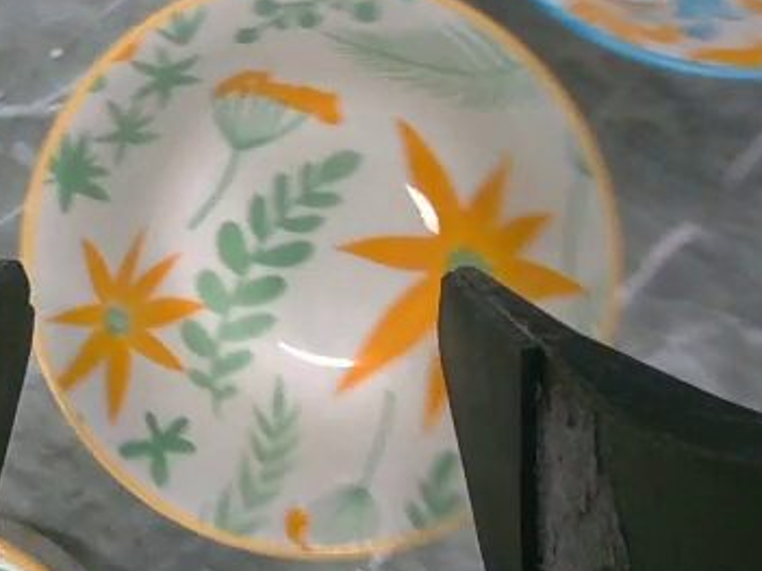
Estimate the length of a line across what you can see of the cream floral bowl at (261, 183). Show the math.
True size: about 12.1 cm
Edges: (126, 484), (490, 21)
Apparent size = sqrt((490 - 126)^2 + (484 - 21)^2) = 589 px
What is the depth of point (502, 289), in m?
0.125
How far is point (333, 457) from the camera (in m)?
0.199
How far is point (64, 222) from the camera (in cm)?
18.3
